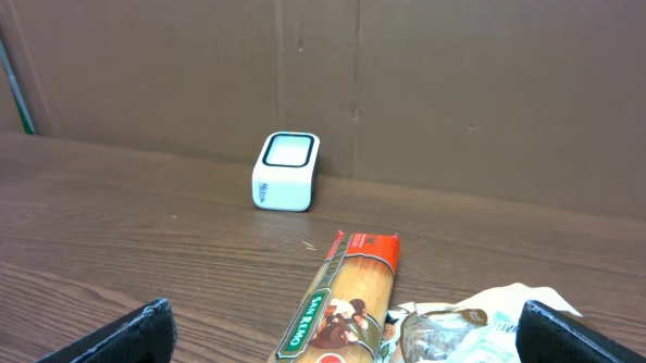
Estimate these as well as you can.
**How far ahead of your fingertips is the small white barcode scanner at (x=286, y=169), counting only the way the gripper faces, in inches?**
Roughly 16.6 inches.

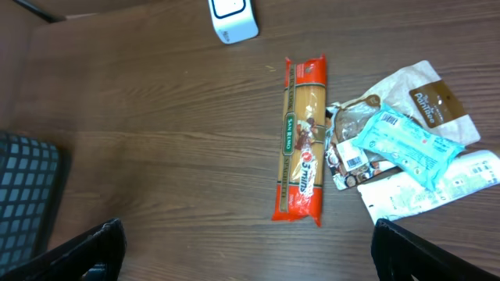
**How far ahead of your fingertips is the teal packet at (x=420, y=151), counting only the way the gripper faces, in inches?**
Roughly 10.2 inches.

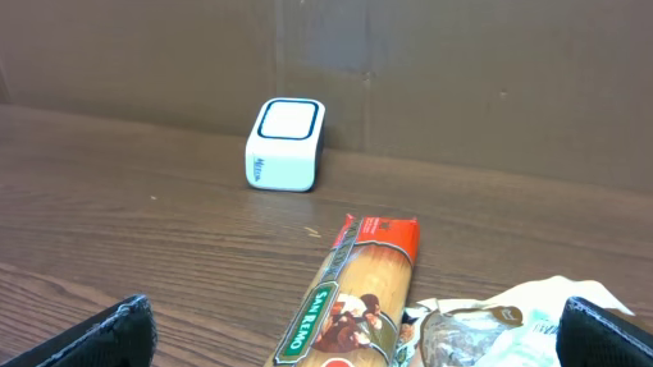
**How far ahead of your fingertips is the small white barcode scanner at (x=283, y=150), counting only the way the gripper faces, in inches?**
Roughly 16.1 inches.

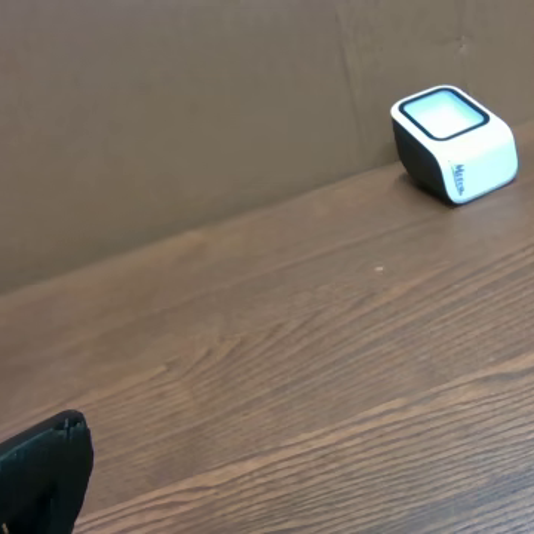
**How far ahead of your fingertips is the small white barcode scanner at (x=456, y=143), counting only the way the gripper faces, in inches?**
Roughly 16.2 inches.

